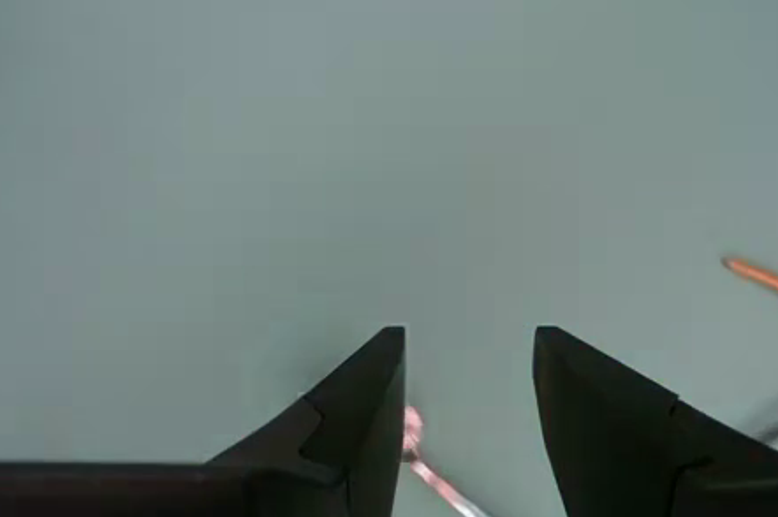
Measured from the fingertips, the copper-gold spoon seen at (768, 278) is 25 centimetres away.
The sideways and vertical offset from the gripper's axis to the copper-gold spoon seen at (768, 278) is 17 centimetres right and 6 centimetres down.
